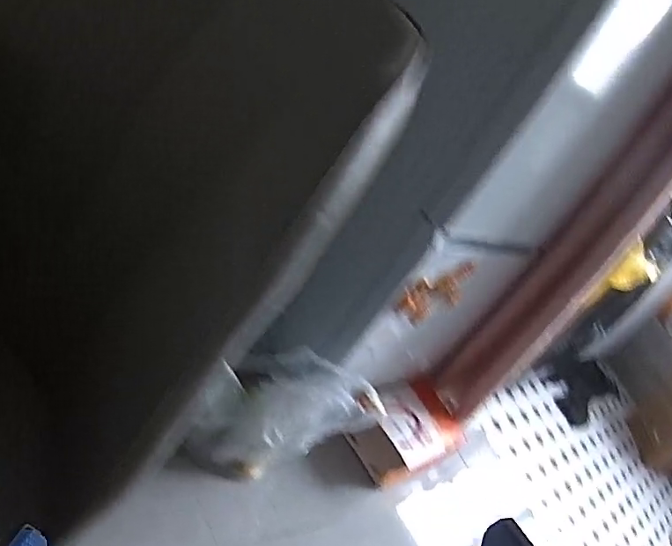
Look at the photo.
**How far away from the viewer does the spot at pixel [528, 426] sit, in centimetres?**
172.3 centimetres

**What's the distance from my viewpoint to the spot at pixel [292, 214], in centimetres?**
28.2 centimetres

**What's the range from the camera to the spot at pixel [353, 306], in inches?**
40.9 inches

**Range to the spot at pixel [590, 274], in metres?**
1.131 metres

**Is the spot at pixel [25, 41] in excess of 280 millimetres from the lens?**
Yep

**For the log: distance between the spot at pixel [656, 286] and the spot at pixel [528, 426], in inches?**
35.6 inches

